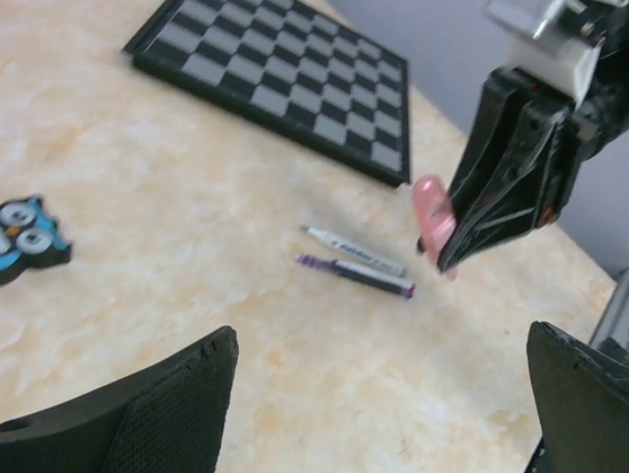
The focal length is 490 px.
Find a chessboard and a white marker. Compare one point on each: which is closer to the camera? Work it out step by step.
Chessboard: at (259, 55), depth: about 56.5 cm
White marker: at (326, 237), depth: about 45.9 cm
Depths: 45.9 < 56.5
Closer to the camera: white marker
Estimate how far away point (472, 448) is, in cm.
40.7
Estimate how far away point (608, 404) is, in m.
0.094
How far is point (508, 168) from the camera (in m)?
0.306
